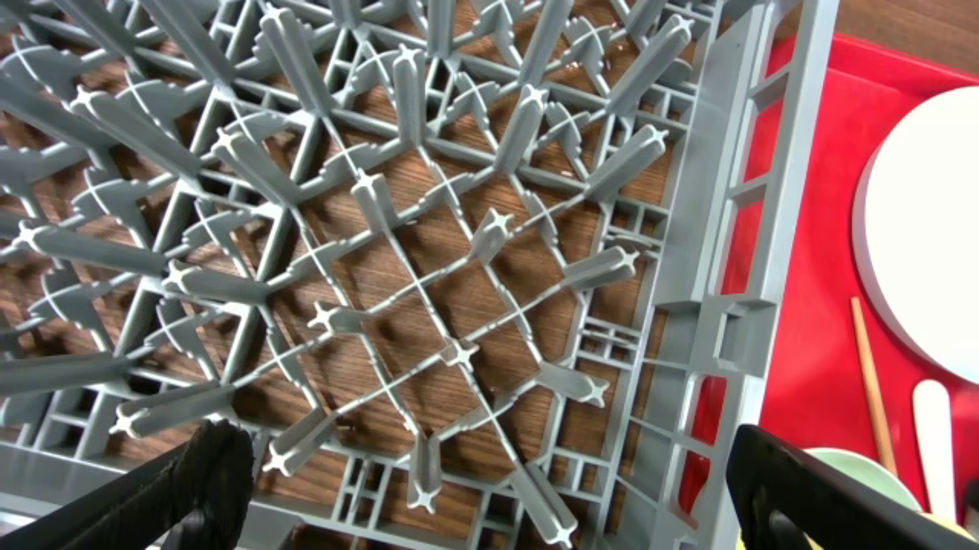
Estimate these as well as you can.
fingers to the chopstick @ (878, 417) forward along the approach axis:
155 millimeters
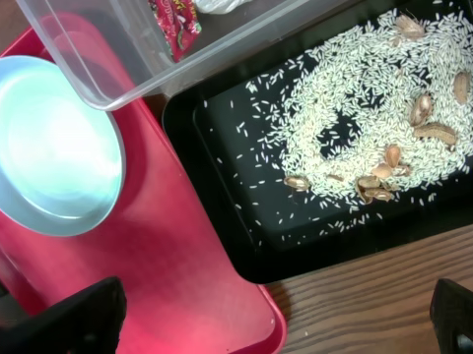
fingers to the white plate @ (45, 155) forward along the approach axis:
244 millimeters
